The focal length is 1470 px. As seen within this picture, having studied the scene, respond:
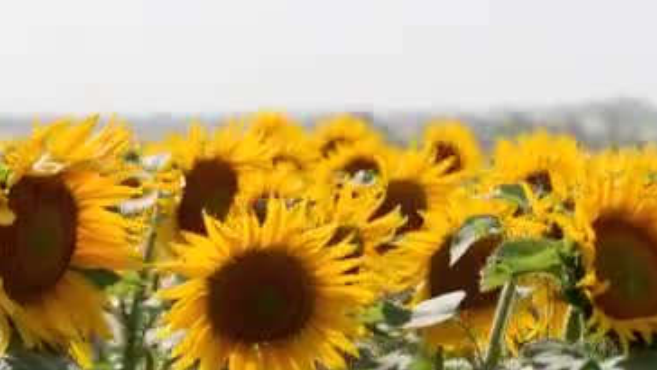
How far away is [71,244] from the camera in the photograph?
2.87 meters

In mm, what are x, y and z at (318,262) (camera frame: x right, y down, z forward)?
(-24, 185, 3493)

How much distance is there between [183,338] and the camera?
3.49 metres

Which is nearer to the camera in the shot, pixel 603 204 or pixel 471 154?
pixel 603 204

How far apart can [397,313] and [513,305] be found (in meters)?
0.37

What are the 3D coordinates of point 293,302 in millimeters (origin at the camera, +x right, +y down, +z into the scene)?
(-84, 281, 3513)

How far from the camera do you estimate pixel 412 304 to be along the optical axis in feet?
13.4

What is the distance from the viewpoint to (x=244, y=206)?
3858mm

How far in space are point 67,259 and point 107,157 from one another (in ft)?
0.71

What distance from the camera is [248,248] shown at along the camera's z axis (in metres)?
3.48

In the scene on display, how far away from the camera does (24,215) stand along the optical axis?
272 centimetres

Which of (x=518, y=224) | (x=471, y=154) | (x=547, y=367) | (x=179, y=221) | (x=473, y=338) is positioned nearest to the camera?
(x=547, y=367)

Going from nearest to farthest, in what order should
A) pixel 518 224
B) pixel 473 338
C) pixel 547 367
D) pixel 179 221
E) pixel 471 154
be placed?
pixel 547 367 < pixel 518 224 < pixel 473 338 < pixel 179 221 < pixel 471 154

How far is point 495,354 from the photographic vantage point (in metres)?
3.46

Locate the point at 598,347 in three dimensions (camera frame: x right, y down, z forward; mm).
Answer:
(529, 318, 2861)

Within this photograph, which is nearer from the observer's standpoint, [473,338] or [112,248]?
[112,248]

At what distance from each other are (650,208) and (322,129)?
5.35 m

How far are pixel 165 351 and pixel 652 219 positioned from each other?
5.23 ft

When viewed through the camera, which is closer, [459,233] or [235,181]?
[459,233]

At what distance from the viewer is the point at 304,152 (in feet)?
21.5

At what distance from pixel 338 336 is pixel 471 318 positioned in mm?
757

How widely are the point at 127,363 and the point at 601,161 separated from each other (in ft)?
6.10

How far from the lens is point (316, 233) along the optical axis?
137 inches
